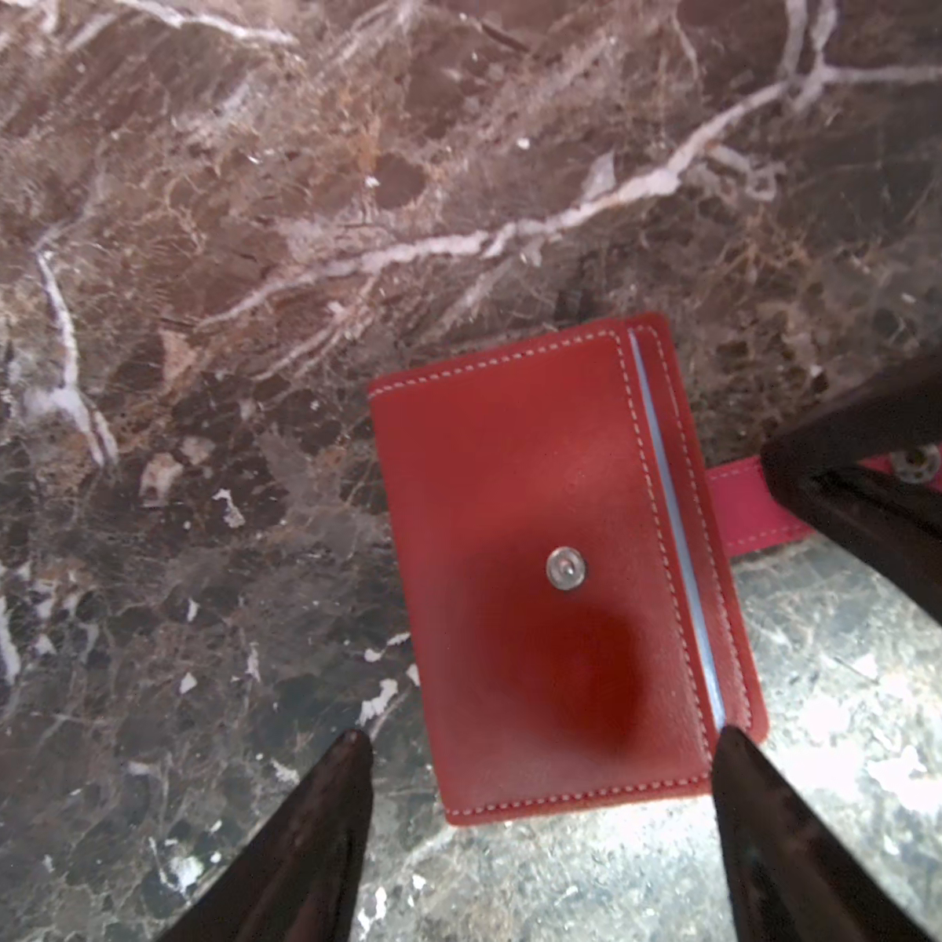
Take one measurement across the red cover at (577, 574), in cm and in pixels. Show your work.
Actual size ≈ 7.7 cm
Edge pixels: (410, 615), (718, 540)
Apparent size = √((718 − 410)² + (615 − 540)²) = 317 px
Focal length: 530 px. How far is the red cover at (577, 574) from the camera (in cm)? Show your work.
Depth = focal length × actual size / apparent size = 530 × 7.7 / 317 = 12.9 cm
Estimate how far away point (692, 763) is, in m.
0.119
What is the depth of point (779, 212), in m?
0.139
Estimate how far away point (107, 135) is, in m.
0.173
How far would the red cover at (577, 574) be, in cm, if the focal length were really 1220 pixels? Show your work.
Depth = focal length × actual size / apparent size = 1220 × 7.7 / 317 = 29.6 cm
